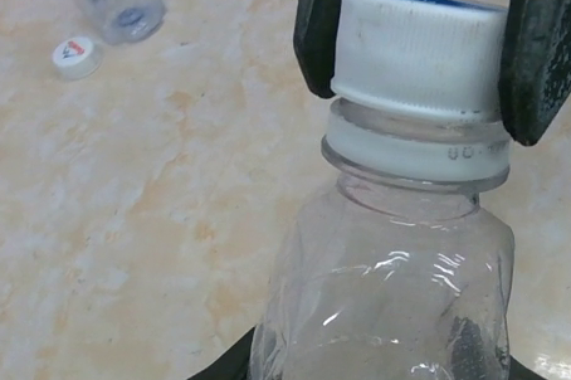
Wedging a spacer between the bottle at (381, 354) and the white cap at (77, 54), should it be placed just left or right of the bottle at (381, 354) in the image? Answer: Left
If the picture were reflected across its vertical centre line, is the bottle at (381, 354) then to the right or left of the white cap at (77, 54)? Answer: Left
